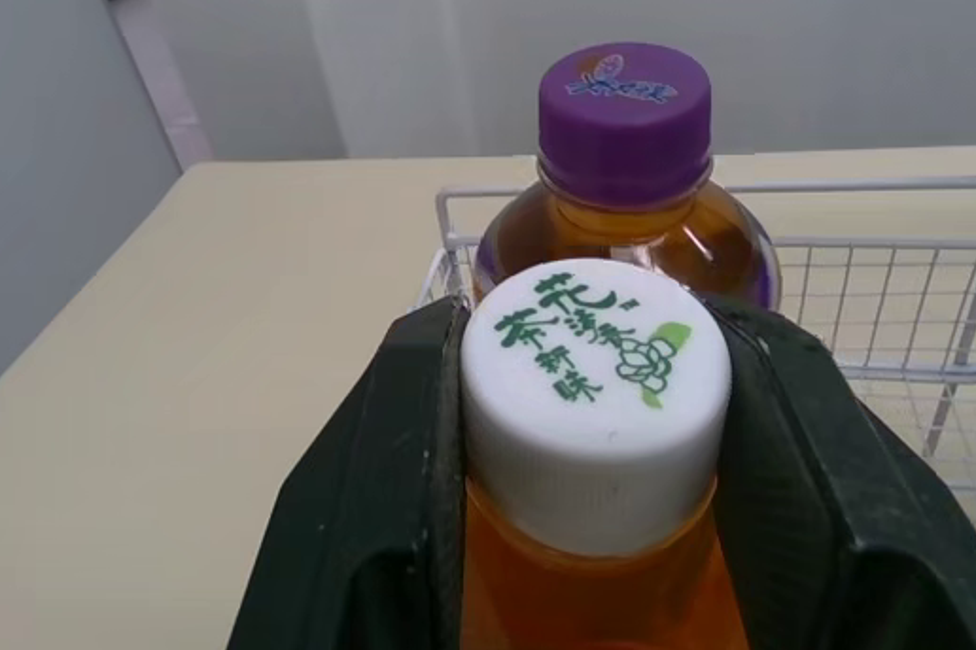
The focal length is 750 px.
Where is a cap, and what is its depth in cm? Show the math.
Pixel: (594, 359)
Edges: (595, 259), (595, 556)
Apparent span = 556 − 259 = 297 px
Physical span ≈ 3.4 cm
Distance = focal length × physical span / apparent span = 750 × 3.4 / 297 = 8.6 cm
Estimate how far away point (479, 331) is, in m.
0.09
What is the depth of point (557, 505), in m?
0.08
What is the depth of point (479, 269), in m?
0.12
